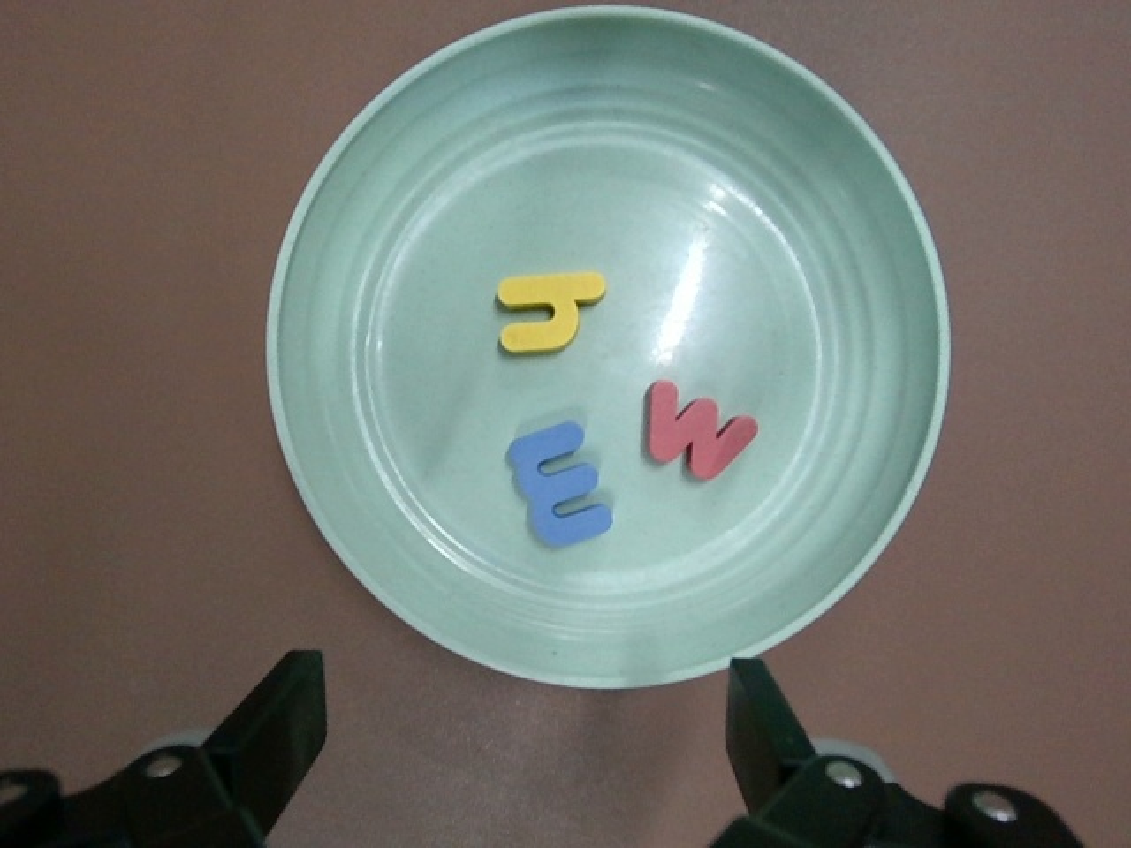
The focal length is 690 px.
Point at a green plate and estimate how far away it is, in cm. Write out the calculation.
Pixel: (645, 149)
Edge pixels: (267, 347), (948, 347)
Size in the image = 948 − 267 = 681 px
Actual size ≈ 19.8 cm
Depth = focal length × actual size / size in the image = 690 × 19.8 / 681 = 20.1 cm
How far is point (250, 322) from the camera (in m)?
0.225
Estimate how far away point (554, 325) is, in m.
0.213
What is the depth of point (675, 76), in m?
0.211
